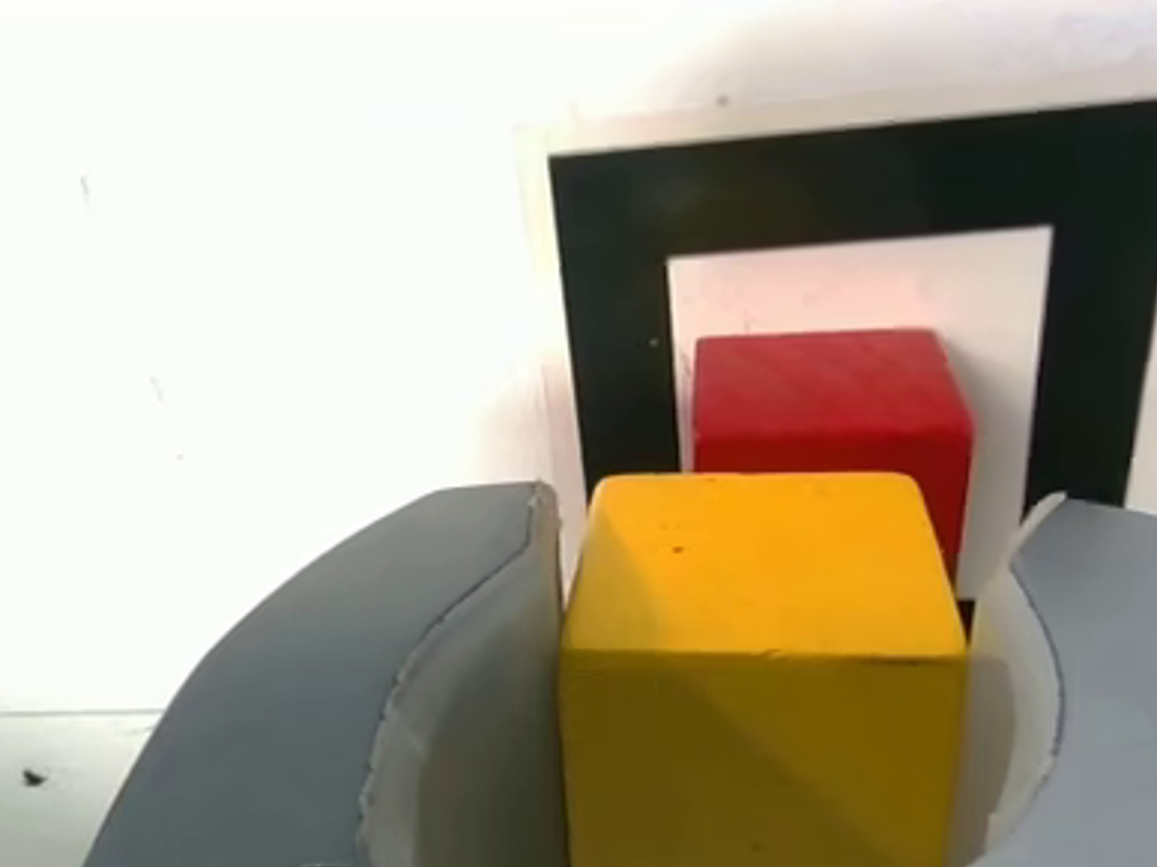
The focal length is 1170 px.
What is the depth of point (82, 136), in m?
0.19
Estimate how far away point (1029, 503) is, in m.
0.21
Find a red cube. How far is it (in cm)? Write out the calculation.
Pixel: (808, 399)
Opposite edges: (696, 438), (970, 454)
Apparent size = √((970 - 696)² + (454 - 438)²) = 274 px
Physical size ≈ 3.9 cm
Distance from the camera = focal length · physical size / apparent size = 1170 · 3.9 / 274 = 16.7 cm
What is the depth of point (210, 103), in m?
0.19
